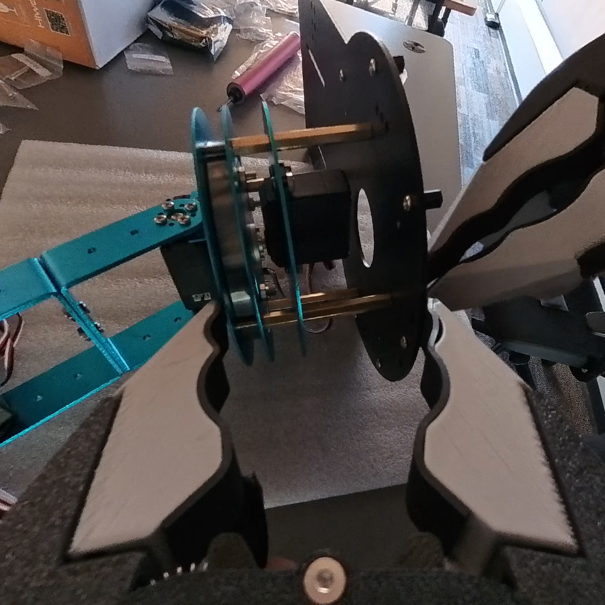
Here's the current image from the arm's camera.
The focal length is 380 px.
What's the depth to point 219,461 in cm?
7.1 cm.
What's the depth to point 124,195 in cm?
29.3 cm.
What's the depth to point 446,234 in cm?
15.9 cm.
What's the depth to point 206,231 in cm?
13.6 cm.
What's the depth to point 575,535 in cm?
5.4 cm.
